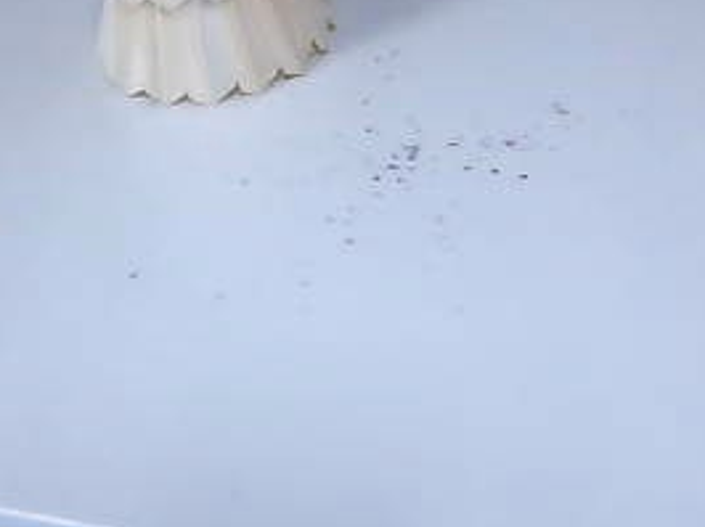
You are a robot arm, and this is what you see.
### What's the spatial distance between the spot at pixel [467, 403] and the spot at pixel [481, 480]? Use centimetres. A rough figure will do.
2 cm

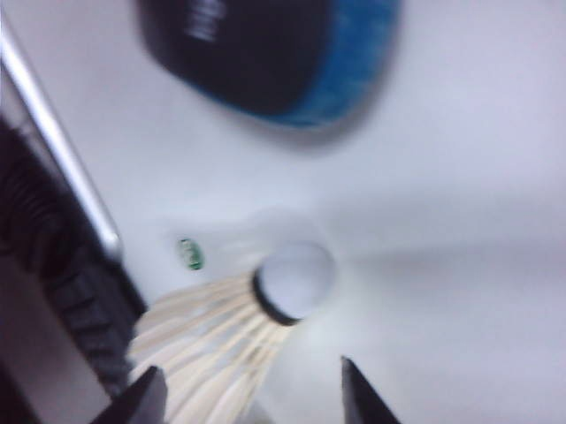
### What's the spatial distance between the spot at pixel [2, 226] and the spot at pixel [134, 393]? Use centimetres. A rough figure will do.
27 cm

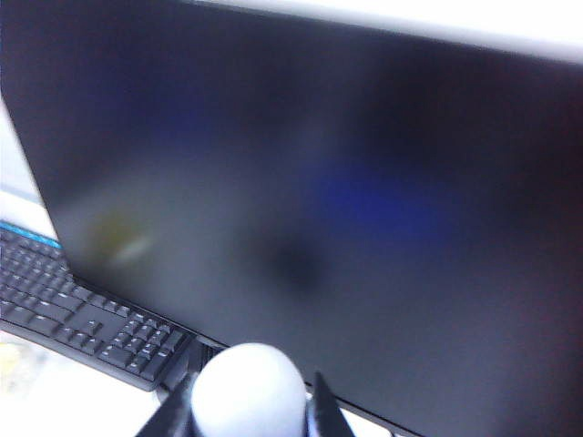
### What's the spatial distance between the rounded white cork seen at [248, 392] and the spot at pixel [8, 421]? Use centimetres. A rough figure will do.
49 cm

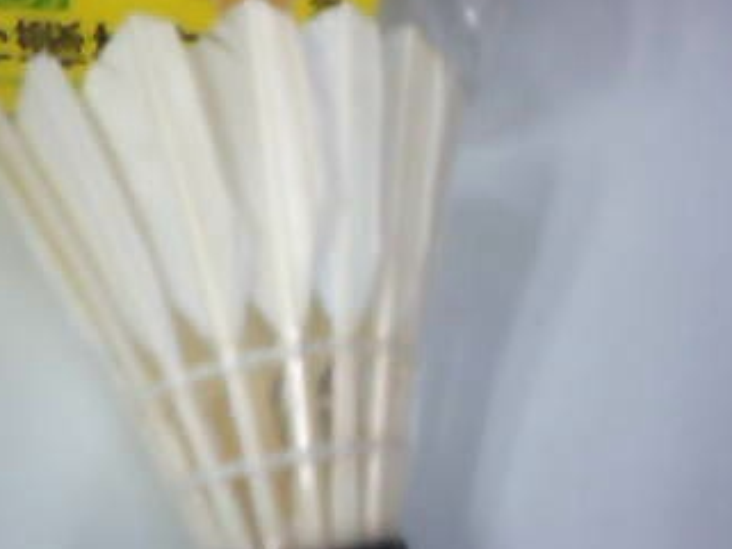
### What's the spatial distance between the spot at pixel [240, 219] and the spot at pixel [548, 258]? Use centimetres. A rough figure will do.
8 cm

